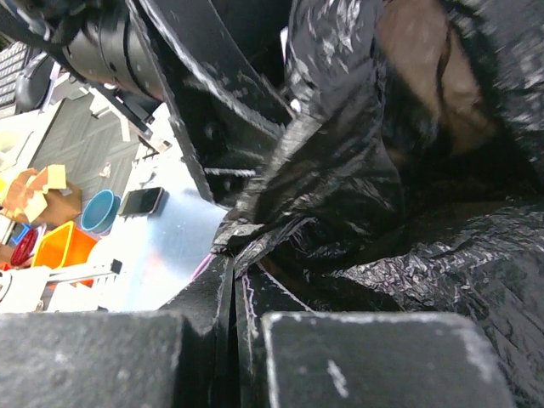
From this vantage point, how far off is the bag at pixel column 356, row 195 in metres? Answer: 0.140
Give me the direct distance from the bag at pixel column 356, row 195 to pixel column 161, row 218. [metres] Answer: 0.733
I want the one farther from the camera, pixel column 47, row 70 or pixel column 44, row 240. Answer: pixel column 44, row 240
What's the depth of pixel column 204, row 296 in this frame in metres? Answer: 0.087
